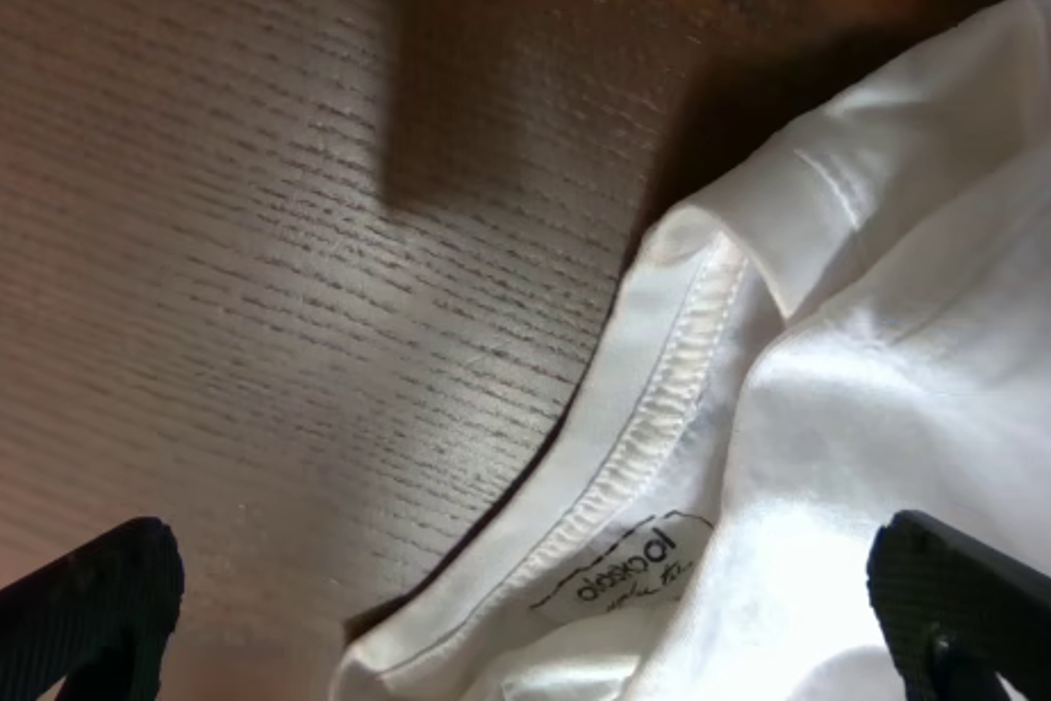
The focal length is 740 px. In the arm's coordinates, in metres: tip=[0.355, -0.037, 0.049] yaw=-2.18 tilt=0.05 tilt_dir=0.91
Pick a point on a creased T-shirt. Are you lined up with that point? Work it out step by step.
Creased T-shirt: at (927, 328)
Spot straight below the gripper: (536, 329)
Gap right in the image ~ 0.060 m
Gap up in the image ~ 0.019 m
Image right, in the arm's axes = (cos(yaw), sin(yaw)) = (cos(-2.18), sin(-2.18)) = (-0.572, -0.820)
Image up, in the arm's axes = (-sin(yaw), cos(yaw)) = (0.820, -0.572)
Move = gap right * image right + gap up * image up = 0.060 * (-0.572, -0.820) + 0.019 * (0.820, -0.572) = (-0.019, -0.060) m
New position = tip + move = (0.355, -0.037) + (-0.019, -0.060) = (0.336, -0.097) m
Length of the move = sqrt((-0.019)**2 + (-0.060)**2) = 0.063 m
Lined up (within 0.02 m)? 0.063 >= 0.02, so no
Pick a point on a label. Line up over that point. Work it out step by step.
Label: at (635, 574)
Spot straight below the gripper: (536, 329)
Gap right in the image ~ 0.024 m
Gap up in the image ~ -0.061 m
Image right, in the arm's axes = (cos(yaw), sin(yaw)) = (cos(-2.18), sin(-2.18)) = (-0.572, -0.820)
Image up, in the arm's axes = (-sin(yaw), cos(yaw)) = (0.820, -0.572)
Move = gap right * image right + gap up * image up = 0.024 * (-0.572, -0.820) + (-0.061) * (0.820, -0.572) = (-0.064, 0.015) m
New position = tip + move = (0.355, -0.037) + (-0.064, 0.015) = (0.291, -0.022) m
Length of the move = sqrt((-0.064)**2 + 0.015**2) = 0.066 m
Lined up to begin with (within 0.02 m)? 0.066 >= 0.02, so no
